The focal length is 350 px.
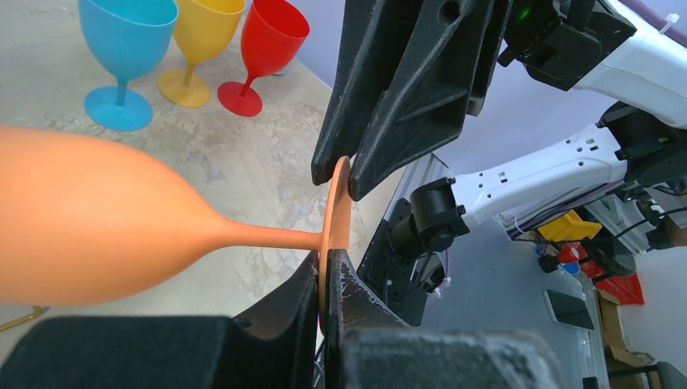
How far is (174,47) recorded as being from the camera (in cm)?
55.3

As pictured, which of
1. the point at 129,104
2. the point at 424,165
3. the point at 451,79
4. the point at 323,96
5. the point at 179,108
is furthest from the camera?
the point at 424,165

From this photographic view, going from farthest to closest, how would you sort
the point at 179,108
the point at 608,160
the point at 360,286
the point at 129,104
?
the point at 179,108 > the point at 129,104 > the point at 608,160 > the point at 360,286

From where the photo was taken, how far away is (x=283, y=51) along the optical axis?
1.545 ft

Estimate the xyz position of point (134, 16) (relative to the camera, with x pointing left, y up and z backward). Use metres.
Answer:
(0.233, 0.197, -0.373)

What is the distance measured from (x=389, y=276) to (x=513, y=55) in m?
0.370

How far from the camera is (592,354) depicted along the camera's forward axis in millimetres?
723

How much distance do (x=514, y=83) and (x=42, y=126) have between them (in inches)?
27.67

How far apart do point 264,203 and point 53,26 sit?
364 millimetres

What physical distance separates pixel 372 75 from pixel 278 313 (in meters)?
0.109

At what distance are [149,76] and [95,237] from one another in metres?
0.472

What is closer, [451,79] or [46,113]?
[451,79]

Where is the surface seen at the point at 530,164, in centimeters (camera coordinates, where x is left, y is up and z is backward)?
(-22.9, 4.2, -43.7)

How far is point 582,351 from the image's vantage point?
0.713 m

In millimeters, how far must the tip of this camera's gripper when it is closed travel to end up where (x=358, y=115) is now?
62

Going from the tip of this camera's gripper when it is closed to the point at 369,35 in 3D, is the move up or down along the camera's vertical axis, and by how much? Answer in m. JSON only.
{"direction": "up", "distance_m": 0.093}

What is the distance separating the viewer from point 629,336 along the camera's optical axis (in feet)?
7.635

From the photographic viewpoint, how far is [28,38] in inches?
17.05

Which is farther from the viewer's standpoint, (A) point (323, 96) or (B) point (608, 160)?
(A) point (323, 96)

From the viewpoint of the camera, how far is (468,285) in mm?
630

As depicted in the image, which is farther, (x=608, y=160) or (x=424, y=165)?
(x=424, y=165)

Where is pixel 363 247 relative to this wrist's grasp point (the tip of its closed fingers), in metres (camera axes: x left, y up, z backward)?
(-0.031, -0.054, -0.406)

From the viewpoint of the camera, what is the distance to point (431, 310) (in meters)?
0.553

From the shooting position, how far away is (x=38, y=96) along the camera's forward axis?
0.404 meters

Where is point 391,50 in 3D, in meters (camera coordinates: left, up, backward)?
(-0.019, 0.066, -0.156)

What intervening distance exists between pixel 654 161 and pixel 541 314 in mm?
439

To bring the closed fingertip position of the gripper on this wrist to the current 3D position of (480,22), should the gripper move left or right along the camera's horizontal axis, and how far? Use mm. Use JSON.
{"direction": "right", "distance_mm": 63}
